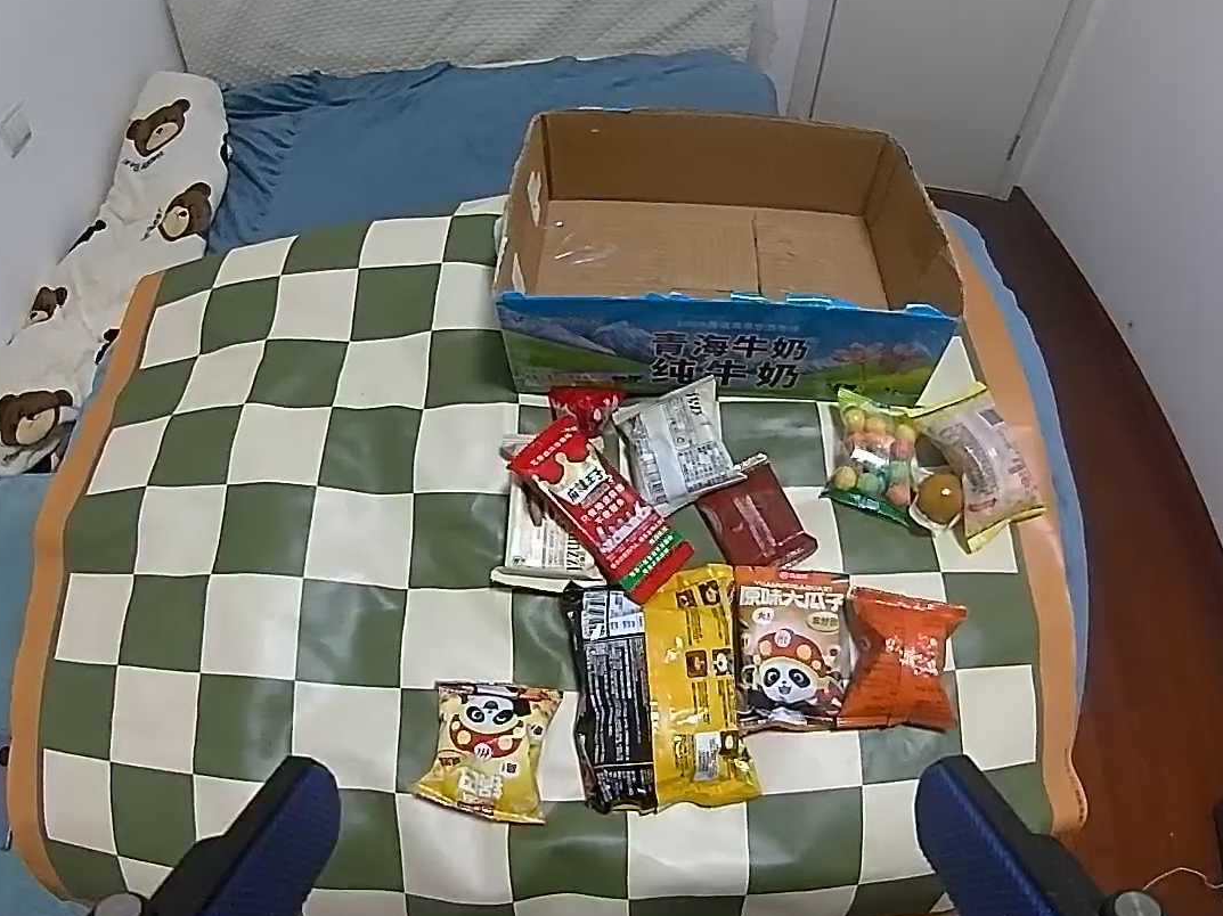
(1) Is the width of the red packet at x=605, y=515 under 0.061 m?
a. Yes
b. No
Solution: a.
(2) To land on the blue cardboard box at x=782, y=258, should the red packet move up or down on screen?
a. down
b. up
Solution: b.
